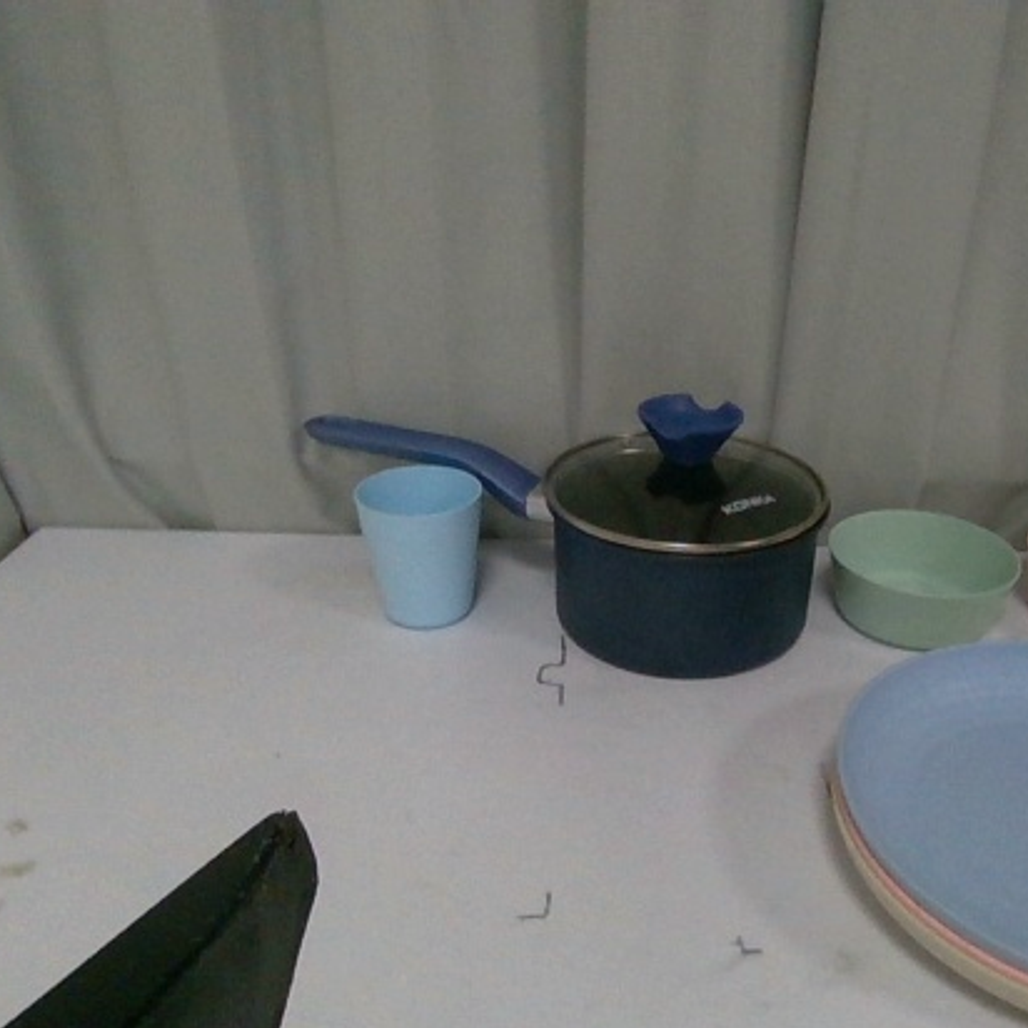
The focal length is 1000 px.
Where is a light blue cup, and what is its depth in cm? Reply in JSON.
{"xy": [415, 510], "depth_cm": 63.0}
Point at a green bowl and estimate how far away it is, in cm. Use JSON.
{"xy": [941, 572], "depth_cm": 67.0}
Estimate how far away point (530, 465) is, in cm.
67.8
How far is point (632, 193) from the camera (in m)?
0.569
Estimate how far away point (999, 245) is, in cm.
60.6
